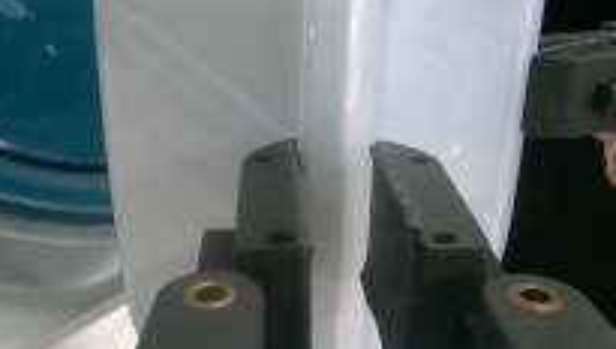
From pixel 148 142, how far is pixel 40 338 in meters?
0.110

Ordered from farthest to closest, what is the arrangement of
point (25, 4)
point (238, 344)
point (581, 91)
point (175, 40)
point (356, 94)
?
point (25, 4), point (581, 91), point (175, 40), point (356, 94), point (238, 344)

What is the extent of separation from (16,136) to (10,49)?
0.042 meters

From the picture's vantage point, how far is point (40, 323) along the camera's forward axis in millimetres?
230

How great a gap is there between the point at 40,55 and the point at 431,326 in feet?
0.618

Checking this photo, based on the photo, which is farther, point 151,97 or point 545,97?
point 545,97

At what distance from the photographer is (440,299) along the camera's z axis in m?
0.083

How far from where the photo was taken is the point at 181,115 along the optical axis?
0.148 m

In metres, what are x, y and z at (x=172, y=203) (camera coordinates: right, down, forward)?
(-0.034, 0.007, 0.160)

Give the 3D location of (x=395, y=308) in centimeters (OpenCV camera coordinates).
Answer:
(1.2, 1.9, 9.1)

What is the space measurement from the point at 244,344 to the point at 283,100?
6.8 centimetres

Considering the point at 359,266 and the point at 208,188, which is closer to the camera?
the point at 359,266

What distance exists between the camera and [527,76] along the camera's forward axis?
0.650 feet

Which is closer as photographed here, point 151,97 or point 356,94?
point 356,94

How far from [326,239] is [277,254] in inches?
1.77

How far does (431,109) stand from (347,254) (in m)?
0.065

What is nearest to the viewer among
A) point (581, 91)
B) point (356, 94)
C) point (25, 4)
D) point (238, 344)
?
point (238, 344)

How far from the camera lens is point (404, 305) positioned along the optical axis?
0.086 meters

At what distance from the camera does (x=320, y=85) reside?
11.8 cm

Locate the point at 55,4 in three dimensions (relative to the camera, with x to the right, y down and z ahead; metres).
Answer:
(-0.096, -0.064, 0.248)

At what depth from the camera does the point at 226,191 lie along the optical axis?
5.88 inches

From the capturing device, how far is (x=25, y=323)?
22.7cm

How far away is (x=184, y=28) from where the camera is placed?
138 mm
